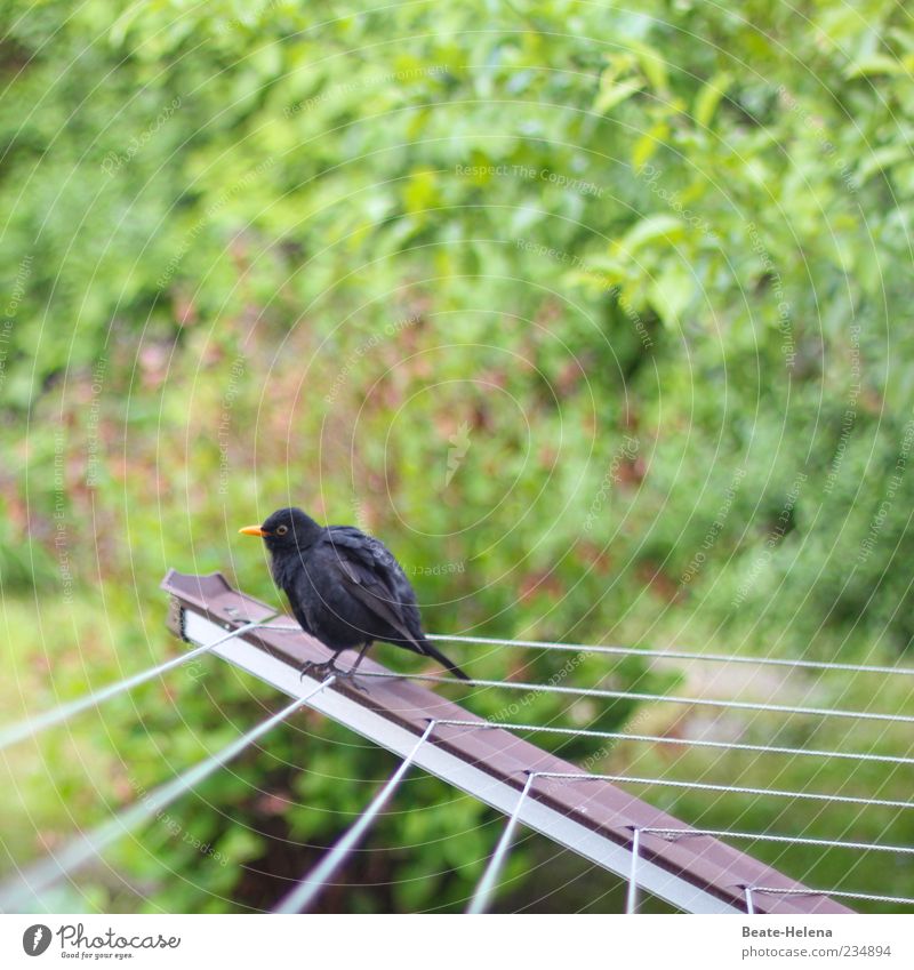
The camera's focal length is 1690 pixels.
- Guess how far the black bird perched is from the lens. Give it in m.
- approx. 1.39 m
